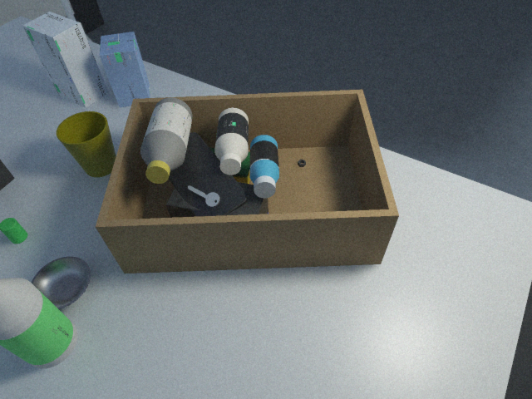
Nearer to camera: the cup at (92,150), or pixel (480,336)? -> Pixel (480,336).
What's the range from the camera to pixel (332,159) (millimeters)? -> 729 millimeters.
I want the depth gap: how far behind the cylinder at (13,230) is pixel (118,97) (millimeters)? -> 213 millimeters.
